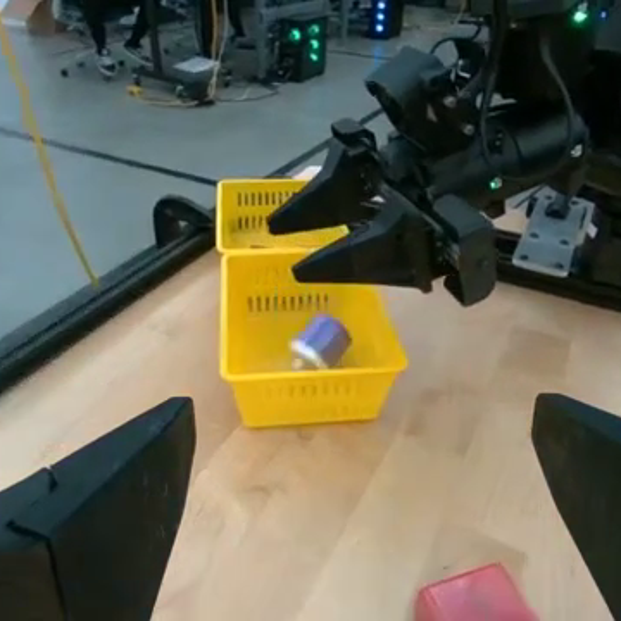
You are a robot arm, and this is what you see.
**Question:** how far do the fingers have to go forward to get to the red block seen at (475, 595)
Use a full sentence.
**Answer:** For the fingertips to be even with the red block seen at (475, 595), the arm must advance 0.098 m.

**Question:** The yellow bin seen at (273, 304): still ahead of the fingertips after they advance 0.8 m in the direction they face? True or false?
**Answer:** false

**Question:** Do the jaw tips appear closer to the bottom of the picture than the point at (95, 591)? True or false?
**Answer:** False.

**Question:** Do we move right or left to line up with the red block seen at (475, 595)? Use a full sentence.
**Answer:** To center on the red block seen at (475, 595), the arm must translate right.

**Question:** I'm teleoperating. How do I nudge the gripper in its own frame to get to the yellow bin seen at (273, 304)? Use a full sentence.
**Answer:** It's 0.042 m to the left, 0.095 m down and 0.347 m forward.

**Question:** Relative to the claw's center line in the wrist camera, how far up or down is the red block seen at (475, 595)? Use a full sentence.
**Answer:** In the gripper's frame, the red block seen at (475, 595) sits relative to its pointing line, up or down, at 0.151 m down.

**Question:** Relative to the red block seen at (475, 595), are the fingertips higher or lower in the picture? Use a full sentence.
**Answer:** The fingertips are higher in the picture.

